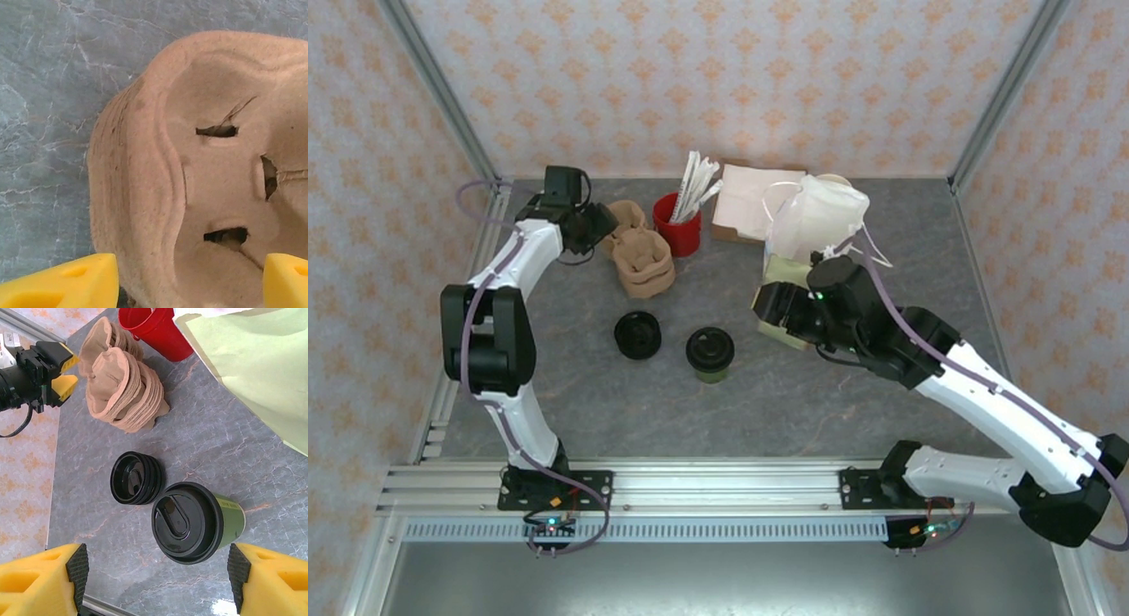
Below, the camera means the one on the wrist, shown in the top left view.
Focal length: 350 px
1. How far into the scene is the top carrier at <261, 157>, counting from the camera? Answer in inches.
Around 6.7 inches
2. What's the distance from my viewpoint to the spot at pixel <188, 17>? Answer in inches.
Around 8.9 inches
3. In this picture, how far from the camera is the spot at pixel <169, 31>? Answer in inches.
Around 8.8 inches
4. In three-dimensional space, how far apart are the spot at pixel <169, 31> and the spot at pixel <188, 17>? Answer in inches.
Around 0.7 inches
